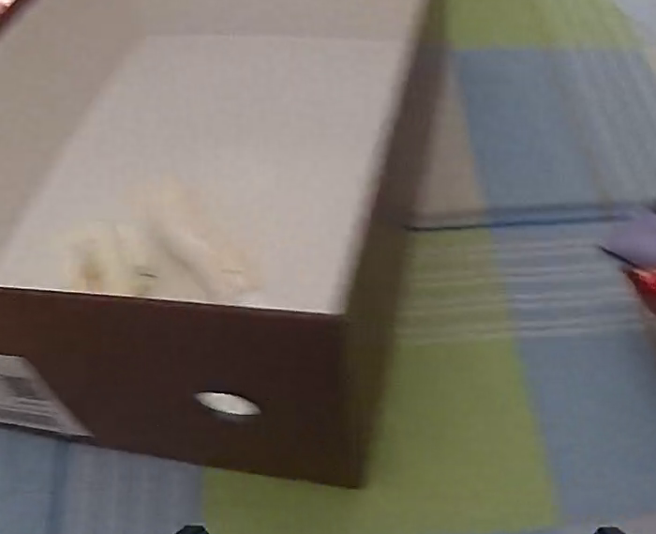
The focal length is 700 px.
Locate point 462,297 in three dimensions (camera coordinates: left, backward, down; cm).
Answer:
(-6.6, -33.8, 1.5)

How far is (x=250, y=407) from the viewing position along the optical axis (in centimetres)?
23.8

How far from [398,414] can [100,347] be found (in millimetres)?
134

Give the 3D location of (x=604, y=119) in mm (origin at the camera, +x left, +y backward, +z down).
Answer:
(-175, -420, -99)

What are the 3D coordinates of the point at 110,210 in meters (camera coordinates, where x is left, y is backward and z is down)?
(0.128, -0.399, -0.035)

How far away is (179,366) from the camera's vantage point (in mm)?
226

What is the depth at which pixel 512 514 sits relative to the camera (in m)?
0.261

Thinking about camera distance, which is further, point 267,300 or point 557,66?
point 557,66

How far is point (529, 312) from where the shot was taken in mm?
328

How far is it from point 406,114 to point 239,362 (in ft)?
0.406

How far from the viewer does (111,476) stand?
0.290 meters

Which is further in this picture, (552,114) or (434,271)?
(552,114)

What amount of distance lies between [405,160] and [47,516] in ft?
0.716

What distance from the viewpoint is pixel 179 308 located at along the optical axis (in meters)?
0.199

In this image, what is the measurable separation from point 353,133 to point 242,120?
7.4 cm

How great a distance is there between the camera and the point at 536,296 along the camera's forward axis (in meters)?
0.334

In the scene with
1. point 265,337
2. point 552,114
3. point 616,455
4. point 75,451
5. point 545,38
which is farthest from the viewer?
point 545,38

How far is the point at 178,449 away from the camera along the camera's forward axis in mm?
280

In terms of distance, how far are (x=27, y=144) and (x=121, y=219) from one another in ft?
0.271

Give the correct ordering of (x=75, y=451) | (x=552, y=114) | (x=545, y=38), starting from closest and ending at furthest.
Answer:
(x=75, y=451)
(x=552, y=114)
(x=545, y=38)

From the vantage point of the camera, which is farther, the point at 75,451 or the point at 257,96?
the point at 257,96

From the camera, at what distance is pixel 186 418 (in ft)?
0.833

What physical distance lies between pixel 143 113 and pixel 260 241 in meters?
0.156
